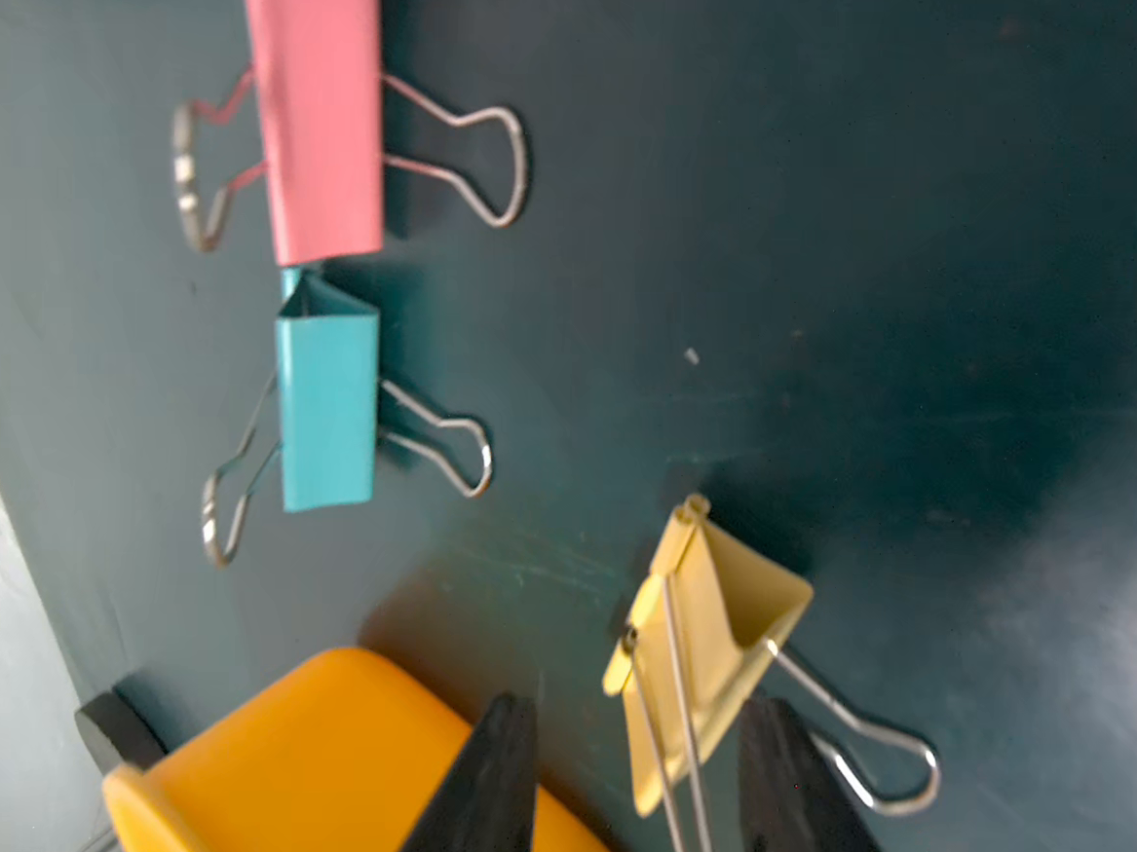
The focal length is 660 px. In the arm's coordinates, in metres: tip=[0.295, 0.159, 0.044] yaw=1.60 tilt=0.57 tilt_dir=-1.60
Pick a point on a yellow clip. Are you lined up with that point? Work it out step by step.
Yellow clip: pixel (742, 599)
Going straight down, the gripper lands at: (676, 655)
Error right in the image ≈ 0.008 m
Error up in the image ≈ 0.011 m
Image right, in the arm's axes = (cos(yaw), sin(yaw)) = (cos(1.60), sin(1.60)) = (-0.029, 1.000)
Image up, in the arm's axes = (-sin(yaw), cos(yaw)) = (-1.000, -0.029)
Move = error right * image right + error up * image up = 0.008 * (-0.029, 1.000) + 0.011 * (-1.000, -0.029) = (-0.011, 0.008) m
New position = tip + move = (0.295, 0.159) + (-0.011, 0.008) = (0.284, 0.167) m
Distance to move = sqrt((-0.011)^2 + 0.008^2) = 0.014 m
Lined up (within 0.02 m)? 0.014 < 0.02, so yes
